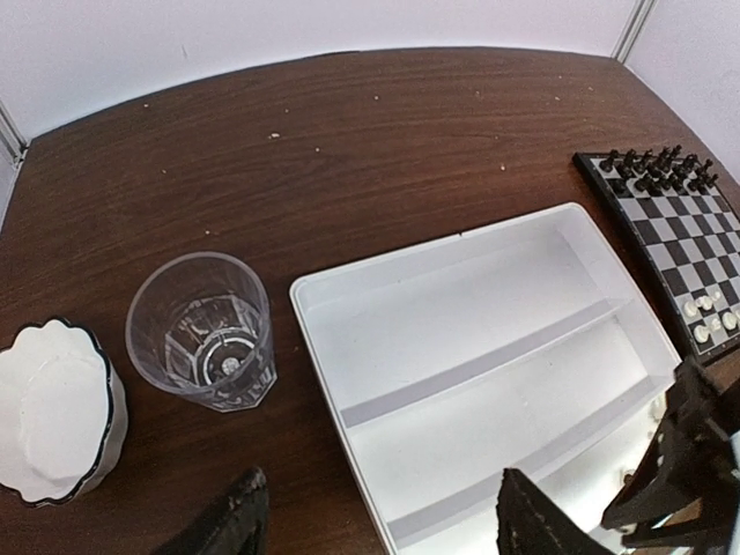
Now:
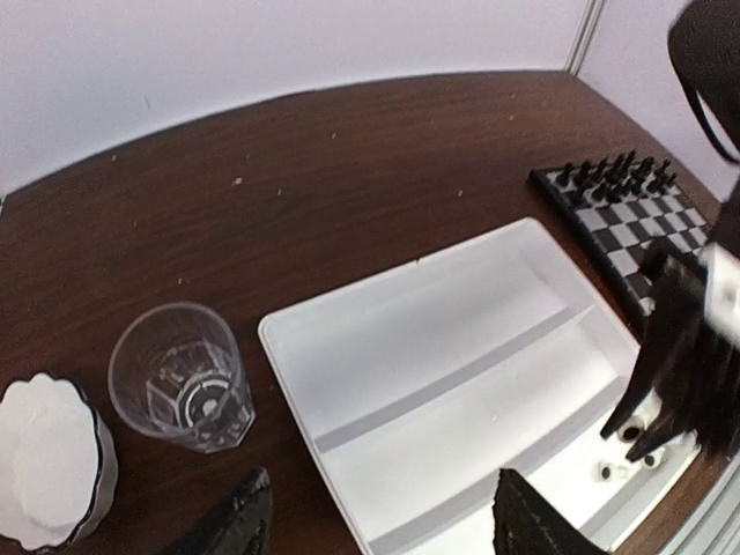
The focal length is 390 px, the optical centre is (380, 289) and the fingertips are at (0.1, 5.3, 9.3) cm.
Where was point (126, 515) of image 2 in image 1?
[133, 471]
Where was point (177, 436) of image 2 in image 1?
[193, 393]
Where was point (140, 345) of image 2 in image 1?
[163, 294]
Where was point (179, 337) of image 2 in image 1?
[205, 288]
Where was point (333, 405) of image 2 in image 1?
[362, 376]
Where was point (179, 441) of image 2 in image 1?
[195, 398]
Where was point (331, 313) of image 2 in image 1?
[366, 280]
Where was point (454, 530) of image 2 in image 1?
[475, 518]
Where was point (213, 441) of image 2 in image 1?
[231, 400]
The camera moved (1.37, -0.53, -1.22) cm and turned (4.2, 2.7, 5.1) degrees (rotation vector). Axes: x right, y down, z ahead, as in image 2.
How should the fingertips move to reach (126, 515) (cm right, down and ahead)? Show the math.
Match in image 1: (133, 471)
Lens distortion: too large to triangulate
Depth ≈ 21.3 cm
Right of the camera ≈ -18.8 cm
Down from the camera ≈ 16.7 cm
Offset = (right, down, depth) − fingertips = (-18.8, 16.7, 21.3) − (0.1, 5.3, 9.3) = (-18.9, 11.4, 12.0) cm
Between the fingers? no
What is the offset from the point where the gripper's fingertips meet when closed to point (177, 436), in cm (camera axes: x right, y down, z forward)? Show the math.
Match in image 1: (193, 393)
Lens distortion: too large to triangulate
Depth ≈ 19.6 cm
Right of the camera ≈ -11.9 cm
Down from the camera ≈ 8.6 cm
Offset = (right, down, depth) − fingertips = (-11.9, 8.6, 19.6) − (0.1, 5.3, 9.3) = (-12.0, 3.3, 10.3) cm
Between the fingers? no
